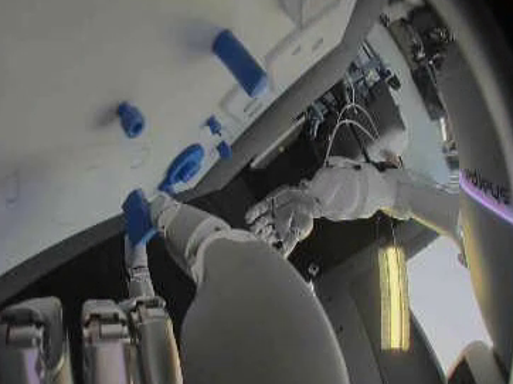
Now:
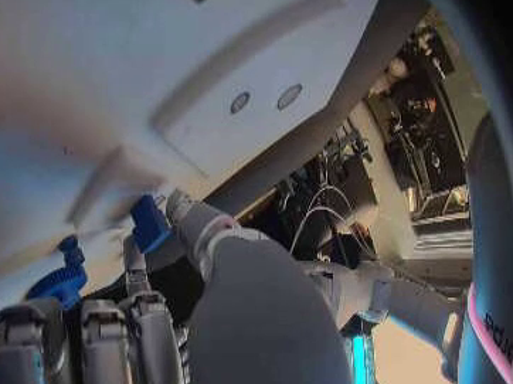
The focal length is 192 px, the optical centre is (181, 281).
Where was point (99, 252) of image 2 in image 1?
[206, 143]
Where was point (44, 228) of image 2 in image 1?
[208, 106]
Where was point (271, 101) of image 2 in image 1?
[307, 48]
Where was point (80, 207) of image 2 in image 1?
[225, 97]
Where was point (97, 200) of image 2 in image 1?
[233, 95]
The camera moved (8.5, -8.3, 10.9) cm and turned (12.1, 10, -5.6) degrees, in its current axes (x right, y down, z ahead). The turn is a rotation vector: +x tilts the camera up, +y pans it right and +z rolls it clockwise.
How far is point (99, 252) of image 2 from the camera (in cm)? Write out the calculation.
In image 1: (206, 143)
Lens distortion: too large to triangulate
Estimated depth ≈ 18.3 cm
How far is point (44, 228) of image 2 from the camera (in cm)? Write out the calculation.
In image 1: (208, 106)
Lens distortion: too large to triangulate
Estimated depth ≈ 9.0 cm
